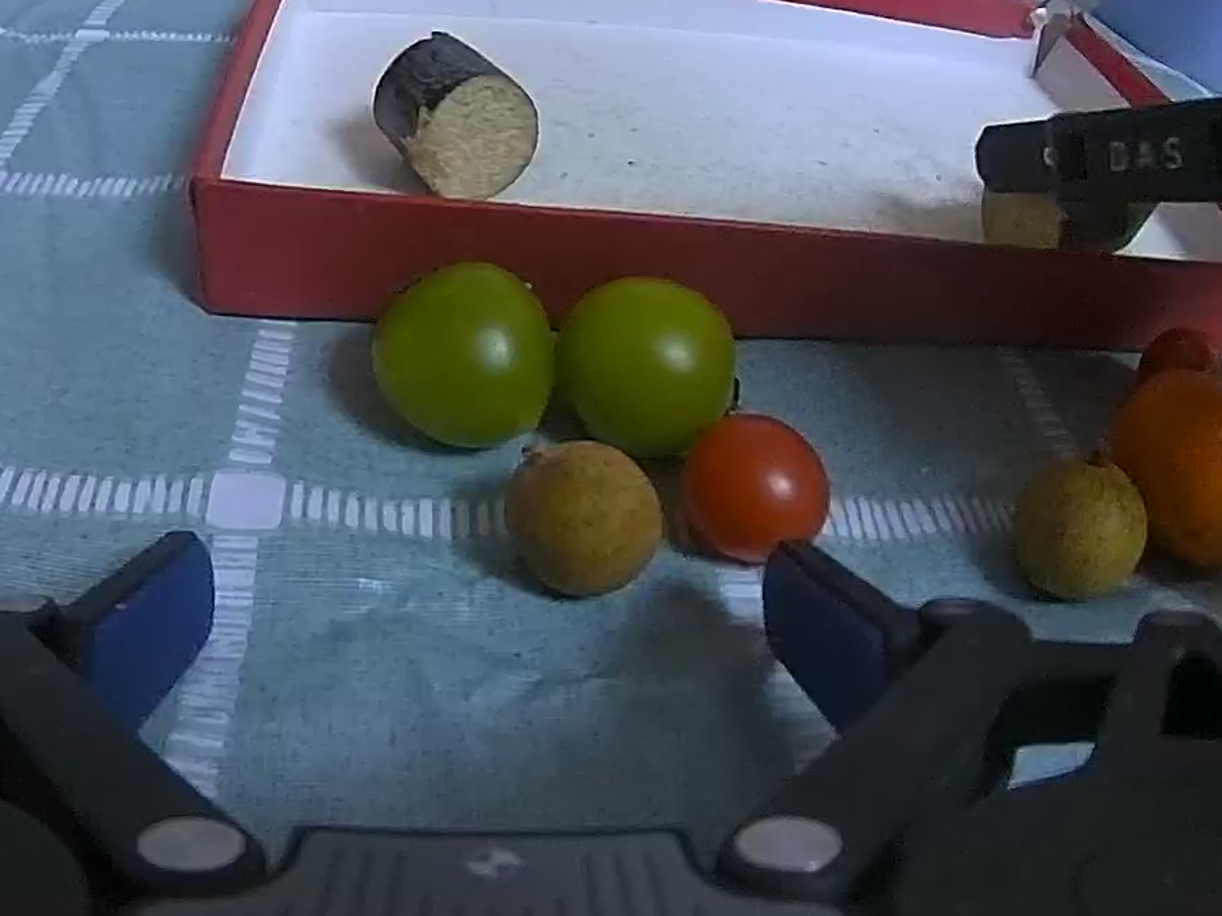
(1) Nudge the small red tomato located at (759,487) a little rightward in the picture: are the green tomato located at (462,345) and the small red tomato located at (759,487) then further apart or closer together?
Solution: further apart
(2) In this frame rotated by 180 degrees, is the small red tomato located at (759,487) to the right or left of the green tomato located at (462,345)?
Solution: left
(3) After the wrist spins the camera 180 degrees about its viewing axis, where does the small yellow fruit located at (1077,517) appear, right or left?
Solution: left
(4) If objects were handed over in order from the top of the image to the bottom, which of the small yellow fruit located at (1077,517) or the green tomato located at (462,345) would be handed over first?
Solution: the green tomato
